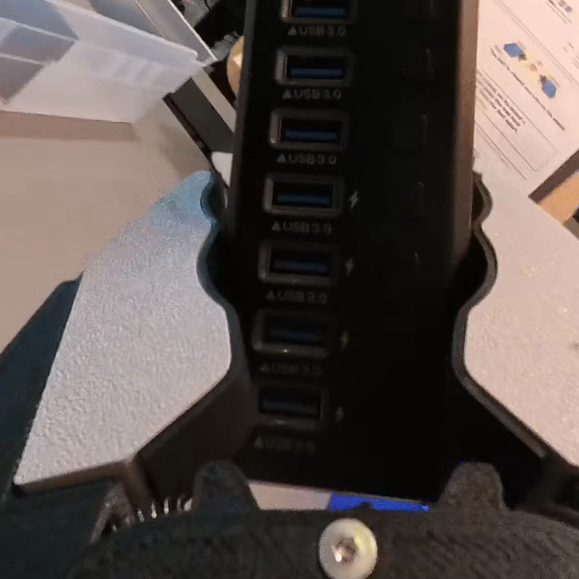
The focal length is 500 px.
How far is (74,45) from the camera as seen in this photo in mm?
316

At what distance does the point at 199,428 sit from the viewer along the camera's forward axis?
0.243 feet

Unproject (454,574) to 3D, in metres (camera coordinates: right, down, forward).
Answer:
(0.017, 0.027, 0.052)

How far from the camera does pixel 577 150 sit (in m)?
0.459

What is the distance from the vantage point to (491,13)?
0.468 m

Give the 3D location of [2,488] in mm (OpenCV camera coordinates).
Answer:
(-33, 22, 68)

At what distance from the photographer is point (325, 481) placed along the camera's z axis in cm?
10.1

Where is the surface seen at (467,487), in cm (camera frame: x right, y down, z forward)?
(2.2, 2.3, 6.2)

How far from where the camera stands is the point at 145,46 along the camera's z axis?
1.151 ft

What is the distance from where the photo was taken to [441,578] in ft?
0.172

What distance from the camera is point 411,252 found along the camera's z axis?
0.309 ft

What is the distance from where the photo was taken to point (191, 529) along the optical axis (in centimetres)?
5.8
